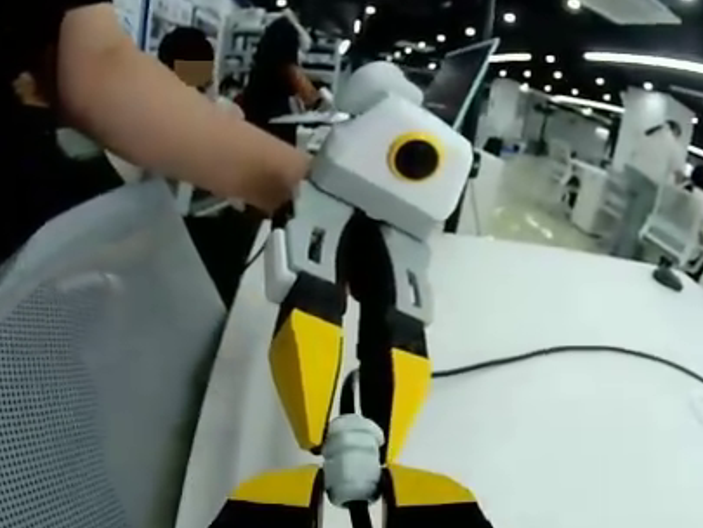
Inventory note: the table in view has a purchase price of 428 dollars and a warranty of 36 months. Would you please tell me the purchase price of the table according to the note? 428 dollars
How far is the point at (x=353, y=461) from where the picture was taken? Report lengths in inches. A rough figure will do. 4
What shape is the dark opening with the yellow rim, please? It is round.
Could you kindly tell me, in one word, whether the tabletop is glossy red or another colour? White
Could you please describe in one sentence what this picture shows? A white, black and yellow gripper device is held over a white table in a busy office or lab, with its jaws near a small pale object that the camera's own gripper also reaches.
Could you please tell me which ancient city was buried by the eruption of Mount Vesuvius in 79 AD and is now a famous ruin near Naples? Pompeii
